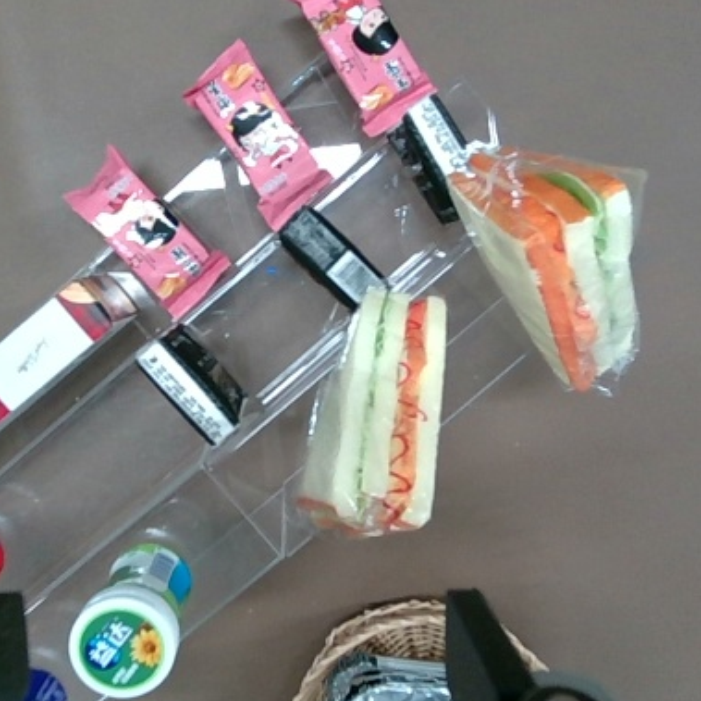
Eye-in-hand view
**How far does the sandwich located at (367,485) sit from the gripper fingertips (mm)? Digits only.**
190

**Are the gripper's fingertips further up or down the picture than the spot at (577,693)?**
up

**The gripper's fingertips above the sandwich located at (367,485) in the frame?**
no

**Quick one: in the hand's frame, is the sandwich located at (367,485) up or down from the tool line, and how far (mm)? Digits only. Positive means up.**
-33

